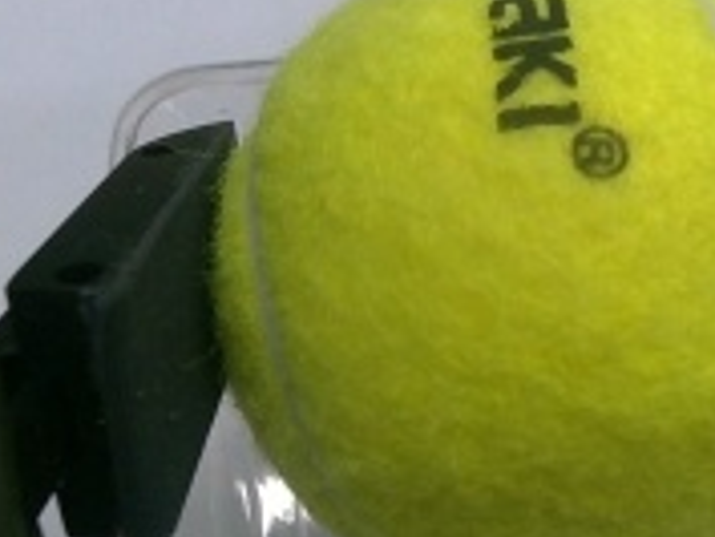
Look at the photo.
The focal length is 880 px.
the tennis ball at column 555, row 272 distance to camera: 2.8 in
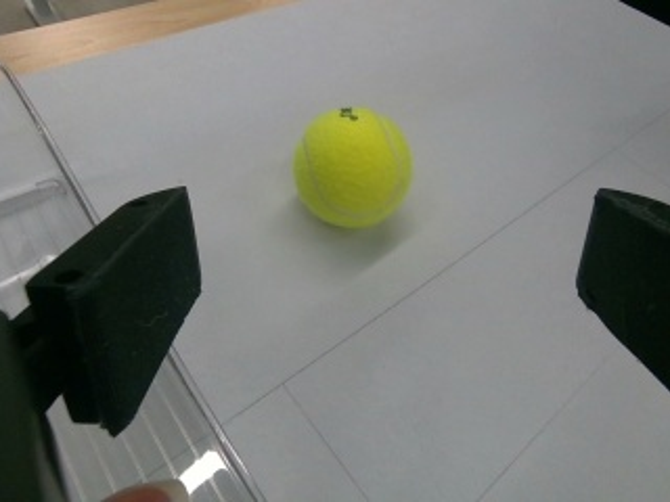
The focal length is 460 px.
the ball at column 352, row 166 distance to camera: 8.9 in
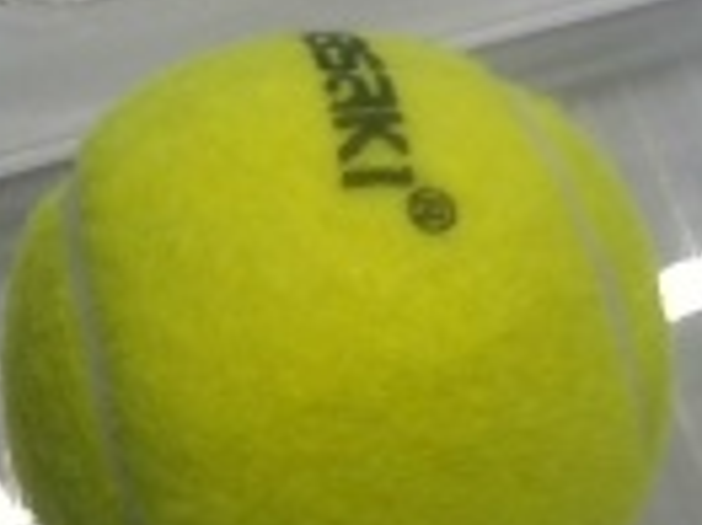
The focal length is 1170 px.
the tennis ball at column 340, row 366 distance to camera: 3.5 in
